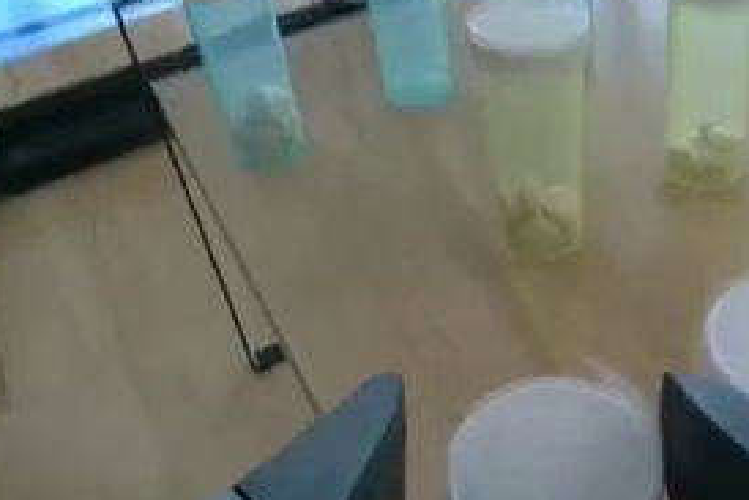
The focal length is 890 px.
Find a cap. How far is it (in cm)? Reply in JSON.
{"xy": [550, 457], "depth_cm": 10.7}
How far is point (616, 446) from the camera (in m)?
0.11
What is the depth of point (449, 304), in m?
0.22
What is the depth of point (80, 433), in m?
0.39
